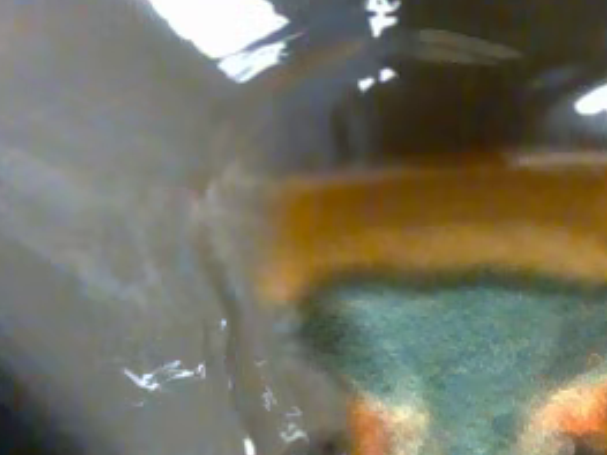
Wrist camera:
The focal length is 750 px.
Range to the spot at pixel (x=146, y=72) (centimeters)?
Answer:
Approx. 11.0 centimetres
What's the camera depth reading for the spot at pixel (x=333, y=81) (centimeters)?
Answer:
Approx. 10.1 centimetres
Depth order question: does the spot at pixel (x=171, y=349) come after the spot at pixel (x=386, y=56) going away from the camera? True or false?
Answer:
True
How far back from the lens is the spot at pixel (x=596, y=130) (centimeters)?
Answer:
Approx. 9.8 centimetres
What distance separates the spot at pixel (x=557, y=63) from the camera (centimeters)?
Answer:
Approx. 9.5 centimetres
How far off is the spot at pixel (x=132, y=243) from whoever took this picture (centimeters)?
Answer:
Approx. 12.6 centimetres
